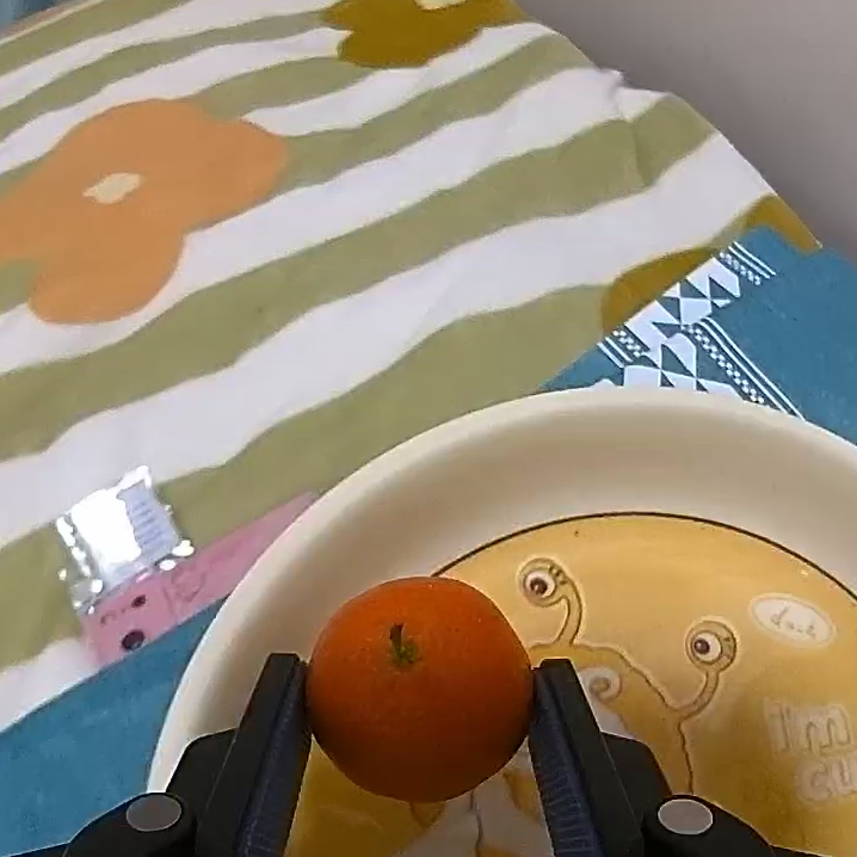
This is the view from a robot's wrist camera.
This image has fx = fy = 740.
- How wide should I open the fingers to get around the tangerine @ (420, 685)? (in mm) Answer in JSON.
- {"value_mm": 35}
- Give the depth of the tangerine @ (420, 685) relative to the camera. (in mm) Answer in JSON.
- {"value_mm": 103}
